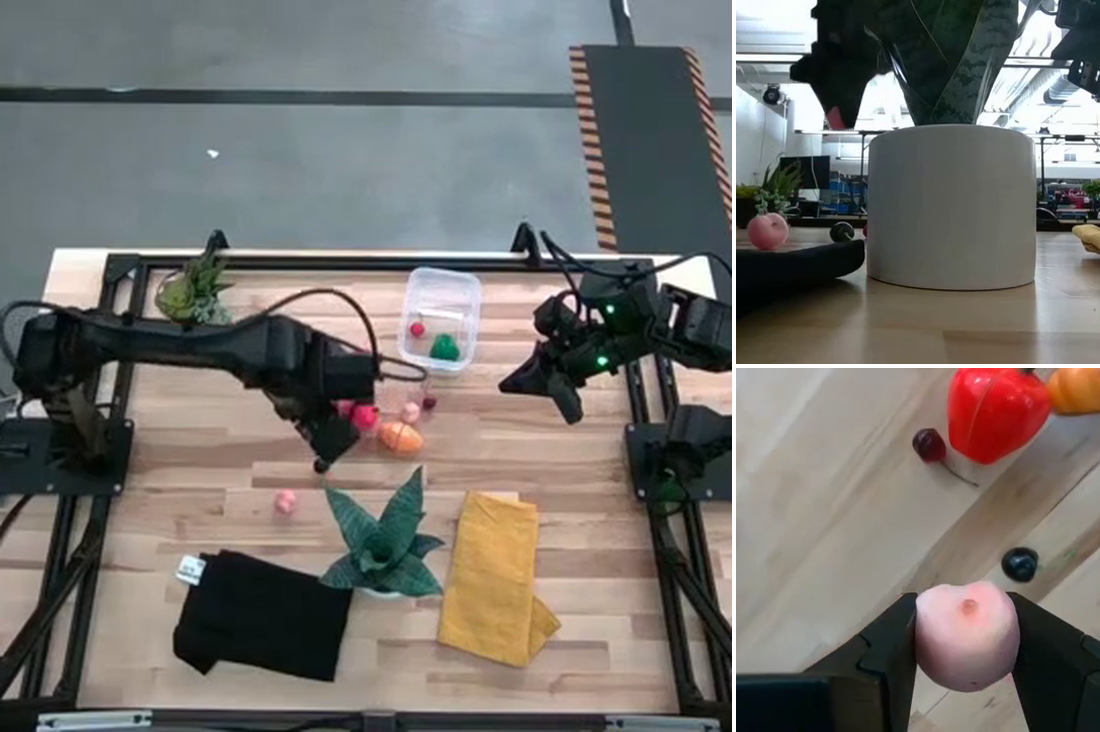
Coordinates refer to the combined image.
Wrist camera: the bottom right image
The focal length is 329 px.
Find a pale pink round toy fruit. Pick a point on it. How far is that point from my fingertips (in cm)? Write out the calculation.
Where the fingertips would meet: pixel (966, 610), depth ≈ 11.0 cm
Pale pink round toy fruit: pixel (967, 635), depth ≈ 8.6 cm
Ahead = object depth - fingertip depth = 8.6 - 11.0 = -2.4 cm
Right of the fingertips ≈ -0.2 cm
Down from the fingertips ≈ 0.3 cm
Straight-line distance = sqrt(ahead^2 + right^2 + down^2) = sqrt((-2.4)^2 + (-0.2)^2 + 0.3^2) = 2.4 cm
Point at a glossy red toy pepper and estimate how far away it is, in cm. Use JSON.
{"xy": [995, 411], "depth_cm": 17.8}
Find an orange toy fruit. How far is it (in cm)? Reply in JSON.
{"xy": [1096, 388], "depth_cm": 18.8}
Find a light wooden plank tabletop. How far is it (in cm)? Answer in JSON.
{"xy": [762, 590], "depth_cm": 26.1}
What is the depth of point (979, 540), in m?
0.239
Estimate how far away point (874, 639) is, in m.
0.072
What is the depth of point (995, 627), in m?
0.087
